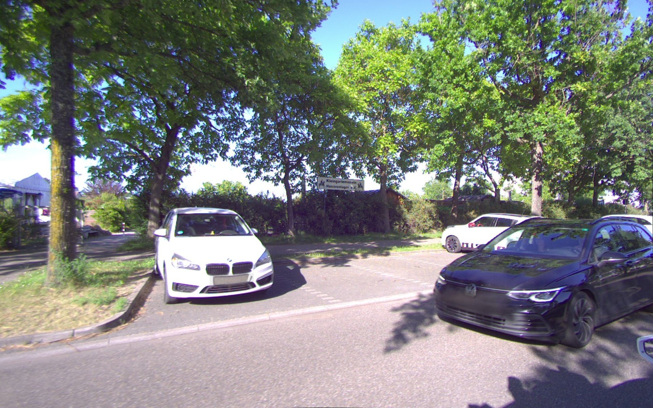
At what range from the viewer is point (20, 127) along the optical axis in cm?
1182

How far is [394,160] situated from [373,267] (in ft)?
49.4

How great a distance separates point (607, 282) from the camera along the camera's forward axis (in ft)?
14.8

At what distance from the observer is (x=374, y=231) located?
61.2 feet

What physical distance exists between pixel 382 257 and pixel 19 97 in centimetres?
1288

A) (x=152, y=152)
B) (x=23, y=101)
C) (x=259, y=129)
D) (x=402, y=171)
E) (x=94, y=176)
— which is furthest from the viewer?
(x=402, y=171)

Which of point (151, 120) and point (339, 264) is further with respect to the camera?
point (151, 120)

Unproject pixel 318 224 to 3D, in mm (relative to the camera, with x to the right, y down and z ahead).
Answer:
(-518, 857, 16410)

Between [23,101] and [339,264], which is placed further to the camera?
[23,101]

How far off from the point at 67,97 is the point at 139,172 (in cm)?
1210

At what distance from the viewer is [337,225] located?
17.4 meters

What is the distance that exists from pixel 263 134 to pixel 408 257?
10.7m

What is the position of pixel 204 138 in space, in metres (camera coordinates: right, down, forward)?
(-6.40, -3.36, 17.18)

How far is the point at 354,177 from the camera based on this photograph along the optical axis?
60.2 ft

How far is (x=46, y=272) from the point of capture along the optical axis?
635cm

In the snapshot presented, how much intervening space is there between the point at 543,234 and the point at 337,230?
1158 centimetres

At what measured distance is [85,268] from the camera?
5905 mm

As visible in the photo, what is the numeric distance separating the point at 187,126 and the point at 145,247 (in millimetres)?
4679

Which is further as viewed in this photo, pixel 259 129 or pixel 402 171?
pixel 402 171

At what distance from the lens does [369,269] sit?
893 centimetres

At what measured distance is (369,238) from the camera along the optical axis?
1623 cm

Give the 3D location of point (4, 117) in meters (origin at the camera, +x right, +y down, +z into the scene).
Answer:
(-11.18, -2.94, 11.54)

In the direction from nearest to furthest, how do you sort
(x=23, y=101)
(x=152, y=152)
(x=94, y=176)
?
(x=23, y=101) → (x=94, y=176) → (x=152, y=152)
